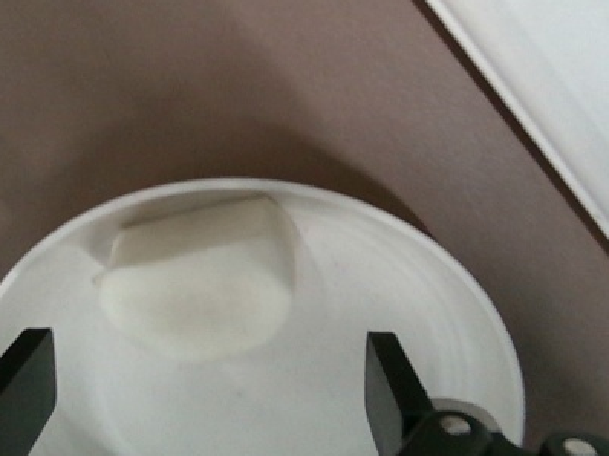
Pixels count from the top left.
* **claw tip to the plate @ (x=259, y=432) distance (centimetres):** 9.1
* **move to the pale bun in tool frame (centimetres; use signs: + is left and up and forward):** 0.5, 1.5, 3.6
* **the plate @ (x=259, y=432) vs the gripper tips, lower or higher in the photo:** lower
